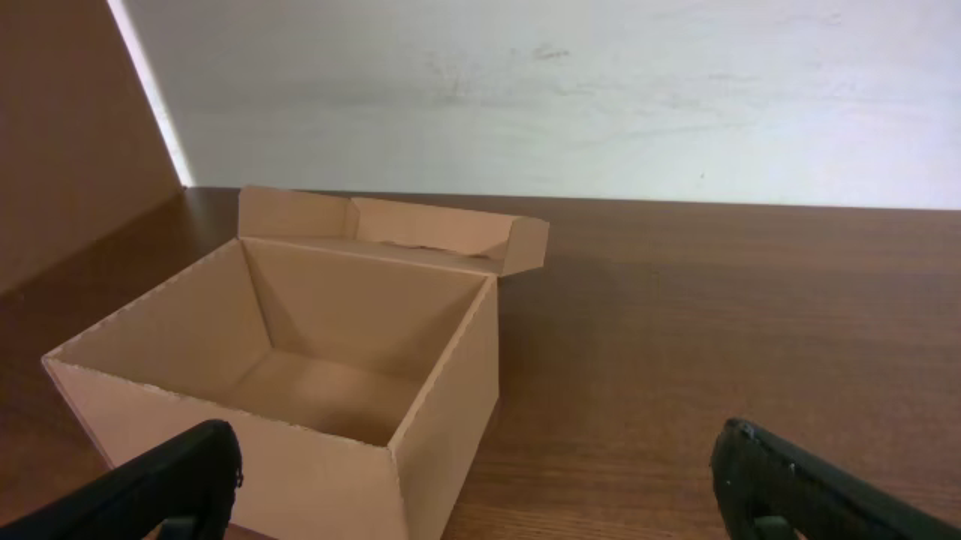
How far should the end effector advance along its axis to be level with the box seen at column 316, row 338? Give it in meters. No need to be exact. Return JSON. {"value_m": 0.23}
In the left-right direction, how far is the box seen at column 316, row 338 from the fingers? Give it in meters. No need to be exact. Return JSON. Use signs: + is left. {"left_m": 0.12}
